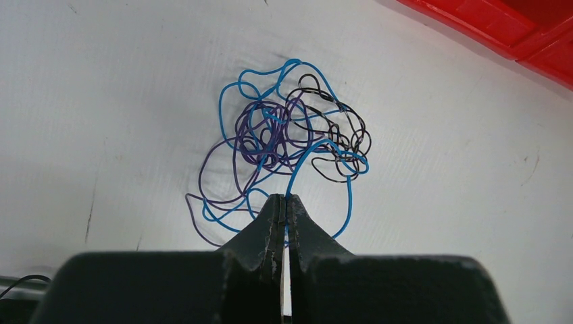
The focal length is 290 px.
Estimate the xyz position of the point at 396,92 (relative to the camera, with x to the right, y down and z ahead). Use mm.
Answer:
(94, -63, 254)

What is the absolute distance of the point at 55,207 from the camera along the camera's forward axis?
0.760 feet

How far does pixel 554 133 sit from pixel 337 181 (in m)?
0.24

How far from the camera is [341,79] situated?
243 mm

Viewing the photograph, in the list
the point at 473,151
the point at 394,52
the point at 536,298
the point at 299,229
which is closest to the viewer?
the point at 299,229

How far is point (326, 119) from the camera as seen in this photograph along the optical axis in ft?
0.82

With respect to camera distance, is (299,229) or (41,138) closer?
(299,229)

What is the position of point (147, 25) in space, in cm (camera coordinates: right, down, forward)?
(-10.1, -9.9, 20.7)

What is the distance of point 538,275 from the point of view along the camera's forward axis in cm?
35.6

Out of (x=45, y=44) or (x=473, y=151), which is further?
(x=473, y=151)

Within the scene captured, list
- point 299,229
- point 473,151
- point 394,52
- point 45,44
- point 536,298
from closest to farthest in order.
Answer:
point 299,229 → point 45,44 → point 394,52 → point 473,151 → point 536,298

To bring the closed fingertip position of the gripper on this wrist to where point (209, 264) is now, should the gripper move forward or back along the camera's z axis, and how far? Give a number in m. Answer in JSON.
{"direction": "back", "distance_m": 0.117}

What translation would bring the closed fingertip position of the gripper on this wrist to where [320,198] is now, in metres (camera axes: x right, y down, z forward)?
(0.031, 0.014, 0.121)

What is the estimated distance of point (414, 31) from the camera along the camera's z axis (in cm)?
24.2

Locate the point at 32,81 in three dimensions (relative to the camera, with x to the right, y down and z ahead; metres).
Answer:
(-0.181, -0.058, 0.205)

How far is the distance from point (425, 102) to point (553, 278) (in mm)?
307

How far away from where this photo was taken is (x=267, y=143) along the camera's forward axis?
0.799 ft

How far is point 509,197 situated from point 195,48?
345 mm

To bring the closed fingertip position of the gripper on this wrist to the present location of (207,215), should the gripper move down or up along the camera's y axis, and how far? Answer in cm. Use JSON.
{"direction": "down", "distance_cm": 2.7}

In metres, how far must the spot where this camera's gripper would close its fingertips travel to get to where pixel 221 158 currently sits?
0.11

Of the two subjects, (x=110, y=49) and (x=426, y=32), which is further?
(x=426, y=32)

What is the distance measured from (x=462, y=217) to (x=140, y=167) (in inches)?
12.49

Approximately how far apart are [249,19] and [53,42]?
0.449ft

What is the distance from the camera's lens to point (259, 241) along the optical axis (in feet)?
0.28

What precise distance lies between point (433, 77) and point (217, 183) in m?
0.21

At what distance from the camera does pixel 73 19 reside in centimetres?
19.9

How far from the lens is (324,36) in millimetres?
230
